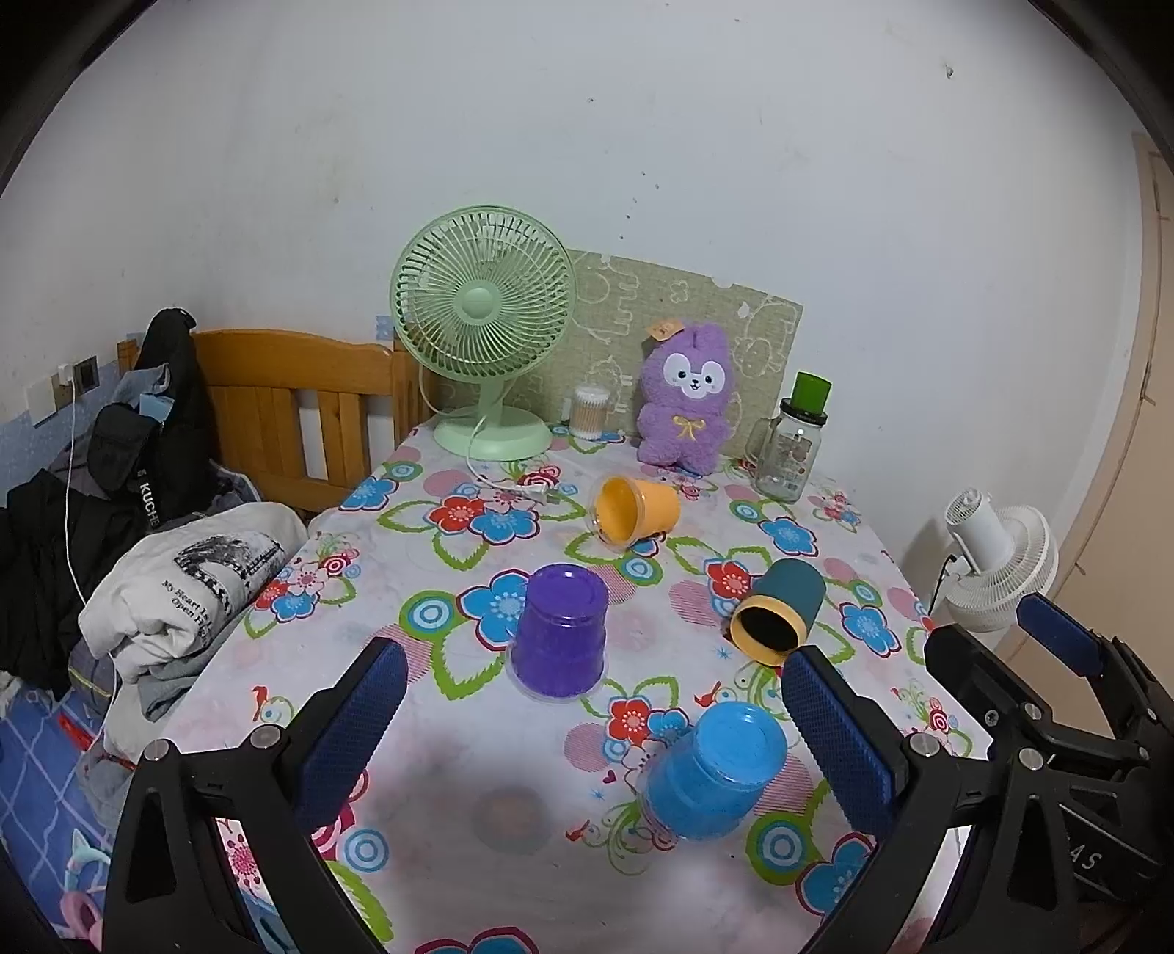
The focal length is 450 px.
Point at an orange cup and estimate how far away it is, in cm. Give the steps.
Position in the image: (634, 505)
Opposite edges: (594, 505), (676, 524)
Span in pixels = √((676 − 594)² + (524 − 505)²) = 84 px
Actual span ≈ 9.2 cm
Distance from the camera = focal length × actual span / span in pixels = 450 × 9.2 / 84 = 49.3 cm
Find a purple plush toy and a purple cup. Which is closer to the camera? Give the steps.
Purple plush toy: at (686, 400), depth ≈ 61.9 cm
Purple cup: at (560, 627), depth ≈ 27.2 cm
Compare the depths: 27.2 < 61.9
Closer: purple cup
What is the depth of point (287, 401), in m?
0.70
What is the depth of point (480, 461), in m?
0.59
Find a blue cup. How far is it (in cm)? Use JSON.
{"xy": [715, 770], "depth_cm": 18.8}
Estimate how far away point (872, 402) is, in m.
0.69
